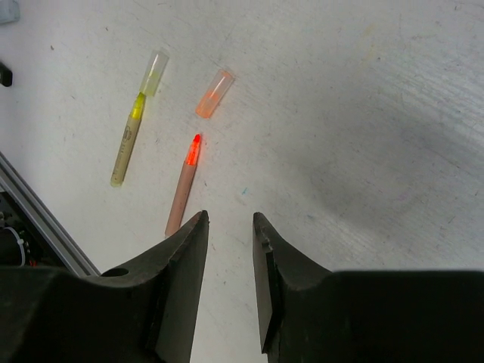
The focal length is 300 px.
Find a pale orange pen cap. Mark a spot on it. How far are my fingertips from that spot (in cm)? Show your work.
Where the fingertips would meet: pixel (229, 219), depth: about 14.9 cm
Pale orange pen cap: pixel (222, 81), depth: about 22.4 cm
Ahead = object depth - fingertip depth = 22.4 - 14.9 = 7.5 cm
Right of the fingertips: about -0.9 cm
Down from the fingertips: about -9.6 cm
Distance = sqrt(ahead^2 + right^2 + down^2) = sqrt(7.5^2 + (-0.9)^2 + (-9.6)^2) = 12.2 cm
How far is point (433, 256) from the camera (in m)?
0.174
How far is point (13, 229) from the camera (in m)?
0.442
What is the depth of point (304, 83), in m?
0.198
